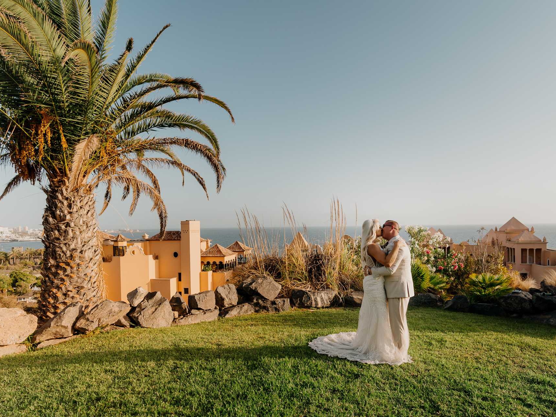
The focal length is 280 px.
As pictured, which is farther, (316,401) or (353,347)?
(353,347)

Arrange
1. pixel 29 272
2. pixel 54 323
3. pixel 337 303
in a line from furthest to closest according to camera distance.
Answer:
pixel 29 272 → pixel 337 303 → pixel 54 323

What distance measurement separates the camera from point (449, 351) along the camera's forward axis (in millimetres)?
3878

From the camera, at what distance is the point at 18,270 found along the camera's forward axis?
25.4m

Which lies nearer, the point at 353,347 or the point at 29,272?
the point at 353,347

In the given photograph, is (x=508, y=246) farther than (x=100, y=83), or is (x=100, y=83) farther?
(x=508, y=246)

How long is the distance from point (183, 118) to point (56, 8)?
9.82 ft

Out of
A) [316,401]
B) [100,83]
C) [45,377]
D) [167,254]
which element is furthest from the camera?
[167,254]

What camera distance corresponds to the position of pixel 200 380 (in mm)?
2991

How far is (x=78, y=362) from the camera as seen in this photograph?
3.51 m

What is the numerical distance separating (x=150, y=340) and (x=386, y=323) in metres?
3.48

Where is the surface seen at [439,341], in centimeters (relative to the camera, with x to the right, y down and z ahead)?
(239, 199, 426)

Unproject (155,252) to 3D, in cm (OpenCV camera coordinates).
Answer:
(-571, 205, 1294)

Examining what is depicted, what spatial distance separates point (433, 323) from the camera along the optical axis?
17.6ft

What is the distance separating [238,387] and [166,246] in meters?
11.0

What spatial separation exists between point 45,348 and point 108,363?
155 cm

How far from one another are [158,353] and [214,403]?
1.59m

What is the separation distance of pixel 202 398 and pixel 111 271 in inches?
404

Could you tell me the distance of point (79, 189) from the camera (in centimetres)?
542

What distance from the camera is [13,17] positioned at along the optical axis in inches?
186

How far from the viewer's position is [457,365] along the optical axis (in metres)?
3.41

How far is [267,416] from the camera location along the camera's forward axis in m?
2.39

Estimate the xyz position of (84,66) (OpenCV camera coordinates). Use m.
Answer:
(-3.35, -2.45, 4.76)
